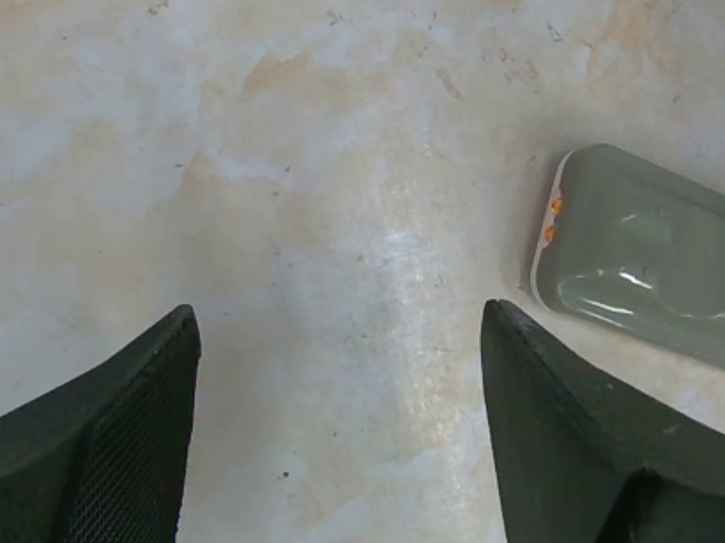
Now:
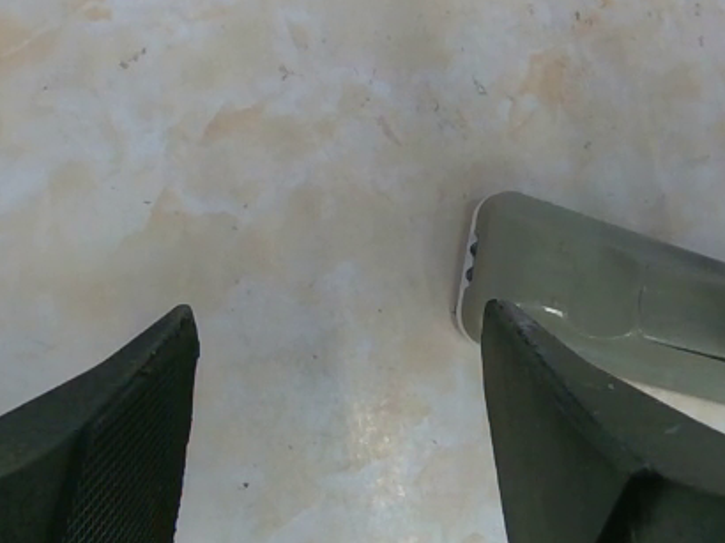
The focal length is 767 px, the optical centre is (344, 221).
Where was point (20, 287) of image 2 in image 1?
[40, 259]
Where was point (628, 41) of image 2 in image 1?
out of view
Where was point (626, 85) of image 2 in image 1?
[724, 30]
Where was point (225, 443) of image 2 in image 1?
[264, 429]
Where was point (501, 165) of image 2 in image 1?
[577, 122]
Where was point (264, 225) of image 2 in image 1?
[308, 190]
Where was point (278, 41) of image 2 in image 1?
out of view
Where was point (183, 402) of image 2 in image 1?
on the gripper
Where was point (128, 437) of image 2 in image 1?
on the gripper
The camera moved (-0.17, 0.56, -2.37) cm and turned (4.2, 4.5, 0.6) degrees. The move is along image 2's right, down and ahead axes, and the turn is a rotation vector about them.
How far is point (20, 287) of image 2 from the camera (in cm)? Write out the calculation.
Match in image 1: (40, 259)
Lens distortion: small
Without the rotation = (40, 259) rotated by (-4.2, -4.5, -0.6) degrees = (-34, 322)
Shift in x = -34 − 20 = -54 px
Pixels from centre = -34 − 344 = -378 px
Depth = (focal length × move right − pixels from centre × move ahead) ÷ shift = (767 × (-0.17) − (-378) × (-2.37)) ÷ (-54) = (-130.39 − 895.86) ÷ (-54) = -1026.25 ÷ (-54) = 19.0 cm
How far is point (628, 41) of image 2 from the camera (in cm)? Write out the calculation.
Match in image 1: out of view, so can't triangulate
Depth by eye ≈ 28.7 cm
